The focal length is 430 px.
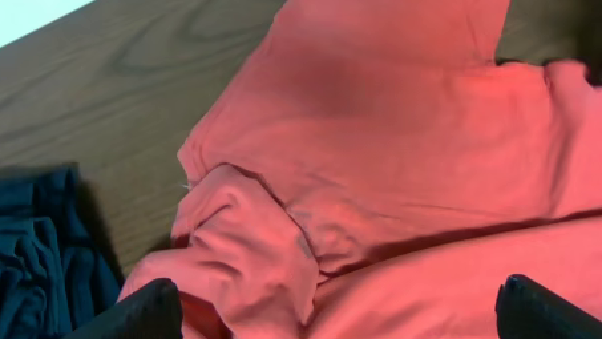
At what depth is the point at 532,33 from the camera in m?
0.394

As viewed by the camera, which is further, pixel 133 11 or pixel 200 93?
pixel 133 11

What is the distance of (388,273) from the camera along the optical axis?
1.195 ft

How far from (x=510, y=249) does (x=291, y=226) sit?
0.629ft

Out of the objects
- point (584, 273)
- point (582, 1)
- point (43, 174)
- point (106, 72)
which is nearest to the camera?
point (584, 273)

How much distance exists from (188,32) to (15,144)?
227 mm

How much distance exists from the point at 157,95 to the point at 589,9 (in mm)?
449

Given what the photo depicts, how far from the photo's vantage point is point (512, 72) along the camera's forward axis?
0.391 metres

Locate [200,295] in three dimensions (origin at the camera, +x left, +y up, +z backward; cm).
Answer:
(8.5, -10.8, -38.5)

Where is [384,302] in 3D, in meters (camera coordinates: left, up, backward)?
(-0.071, -0.111, -0.362)

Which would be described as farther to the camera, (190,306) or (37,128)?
(37,128)

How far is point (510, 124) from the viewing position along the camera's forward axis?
0.381 metres

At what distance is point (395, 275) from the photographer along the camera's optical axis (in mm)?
363

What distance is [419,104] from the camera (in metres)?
0.406

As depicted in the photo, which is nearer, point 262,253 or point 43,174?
point 262,253

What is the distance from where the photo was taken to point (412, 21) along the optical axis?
426mm

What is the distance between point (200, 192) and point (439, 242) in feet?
0.741

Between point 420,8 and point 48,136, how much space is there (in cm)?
42.4

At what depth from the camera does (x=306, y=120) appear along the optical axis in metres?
0.429

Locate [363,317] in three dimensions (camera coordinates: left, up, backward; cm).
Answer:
(-5.3, -12.2, -36.2)

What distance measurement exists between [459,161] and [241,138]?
0.698 feet

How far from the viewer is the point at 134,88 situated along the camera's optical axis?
48.4 centimetres

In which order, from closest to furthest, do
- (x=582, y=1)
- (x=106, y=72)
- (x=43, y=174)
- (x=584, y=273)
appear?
(x=584, y=273), (x=582, y=1), (x=43, y=174), (x=106, y=72)
